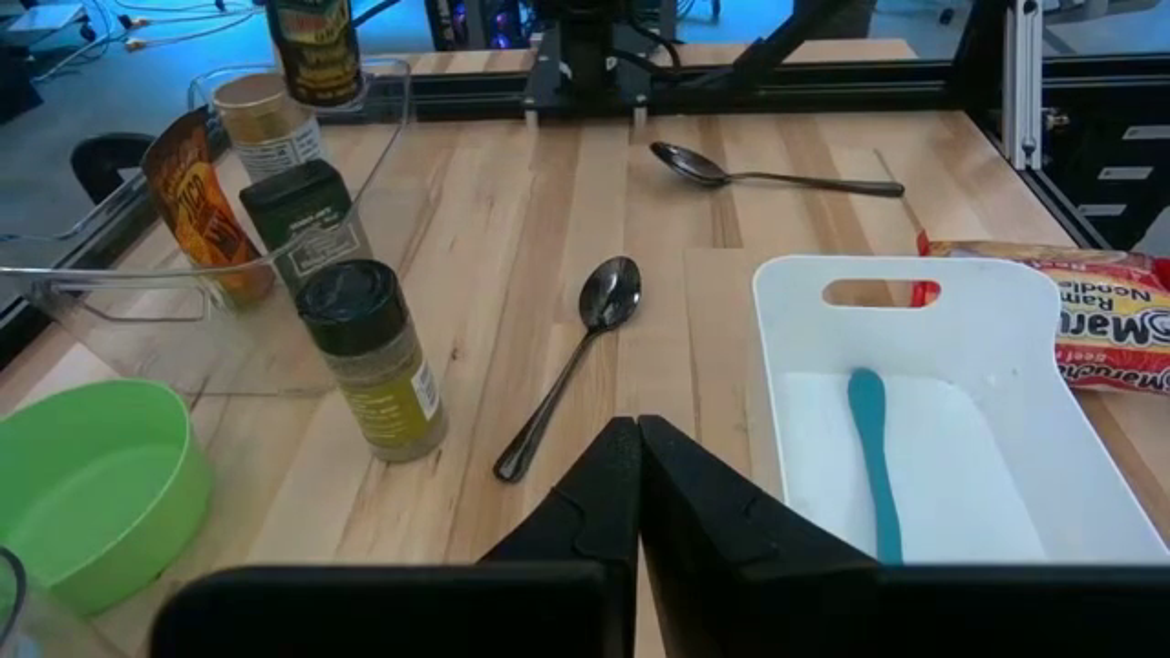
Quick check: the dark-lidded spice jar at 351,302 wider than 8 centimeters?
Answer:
No.
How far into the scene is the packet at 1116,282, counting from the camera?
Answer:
31.3 centimeters.
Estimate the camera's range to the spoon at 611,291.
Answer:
37.9 centimeters.
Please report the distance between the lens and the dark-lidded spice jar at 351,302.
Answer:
25.3 centimeters.
